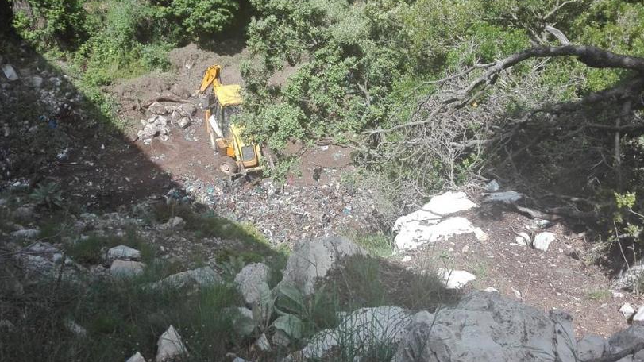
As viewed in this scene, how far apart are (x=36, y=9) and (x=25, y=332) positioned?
1313 cm

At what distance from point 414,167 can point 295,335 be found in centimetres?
429

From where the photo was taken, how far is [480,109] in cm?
687

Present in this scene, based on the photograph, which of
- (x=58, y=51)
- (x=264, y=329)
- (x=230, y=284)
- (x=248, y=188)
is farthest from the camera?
(x=58, y=51)

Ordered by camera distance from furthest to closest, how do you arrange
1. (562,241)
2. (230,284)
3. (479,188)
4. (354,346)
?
(479,188) > (562,241) > (230,284) > (354,346)

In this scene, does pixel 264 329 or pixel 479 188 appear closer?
pixel 264 329

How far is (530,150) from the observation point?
21.2 feet

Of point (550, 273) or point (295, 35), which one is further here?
point (295, 35)

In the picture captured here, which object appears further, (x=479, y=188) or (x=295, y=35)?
(x=295, y=35)

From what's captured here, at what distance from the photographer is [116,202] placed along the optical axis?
10.3 meters

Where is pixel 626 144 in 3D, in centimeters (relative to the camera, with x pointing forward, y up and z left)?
(567, 37, -305)

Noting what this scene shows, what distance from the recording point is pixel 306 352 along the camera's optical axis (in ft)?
9.25

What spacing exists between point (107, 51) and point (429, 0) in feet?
28.4

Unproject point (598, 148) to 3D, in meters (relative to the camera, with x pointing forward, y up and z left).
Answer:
(5.53, 0.32, -2.70)

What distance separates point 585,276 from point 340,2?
8748 millimetres

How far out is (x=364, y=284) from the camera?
406 cm

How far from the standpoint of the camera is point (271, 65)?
11.5m

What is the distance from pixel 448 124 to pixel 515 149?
844 mm

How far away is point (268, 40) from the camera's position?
11436 mm

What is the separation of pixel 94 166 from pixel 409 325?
406 inches

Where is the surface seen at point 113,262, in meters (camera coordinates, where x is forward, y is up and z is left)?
(5.91, -0.85, 2.18)

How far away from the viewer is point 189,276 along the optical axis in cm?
475

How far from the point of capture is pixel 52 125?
477 inches
